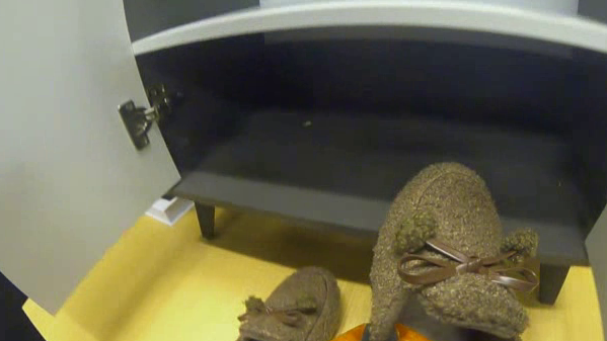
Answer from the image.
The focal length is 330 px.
The front-to-back separation from pixel (576, 305) back to pixel (496, 110) is 0.16 metres.
From pixel (534, 148) to pixel (538, 332) it is 0.25 metres.
From the camera's viewpoint, the farther of pixel (238, 232) and pixel (534, 148) is pixel (238, 232).
Pixel (538, 332) sits 0.23 metres from the camera.
In this image, the depth of pixel (452, 77) is roughly 0.41 metres.
Pixel (238, 232) and pixel (496, 110) sit about 0.43 metres from each other.
